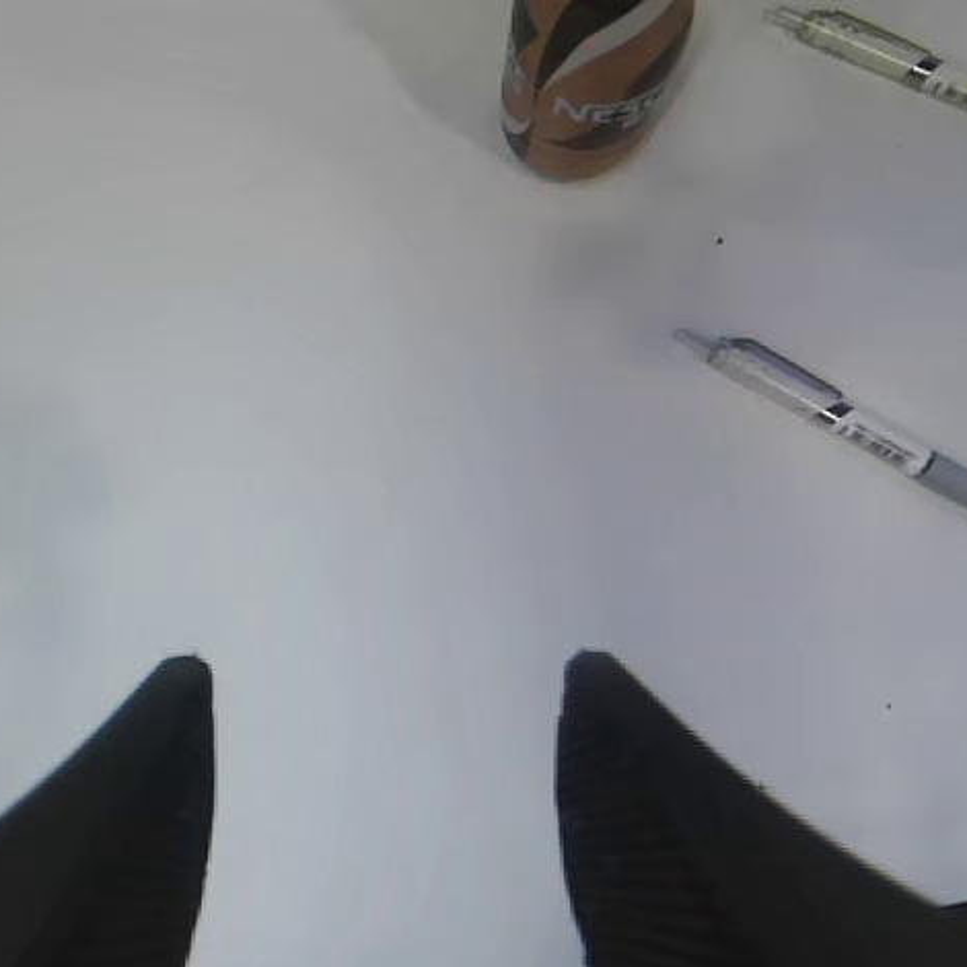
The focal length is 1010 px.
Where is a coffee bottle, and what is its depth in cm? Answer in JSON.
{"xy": [593, 83], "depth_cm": 31.5}
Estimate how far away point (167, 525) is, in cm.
38.4
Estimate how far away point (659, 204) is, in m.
0.39
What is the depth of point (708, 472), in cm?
37.4
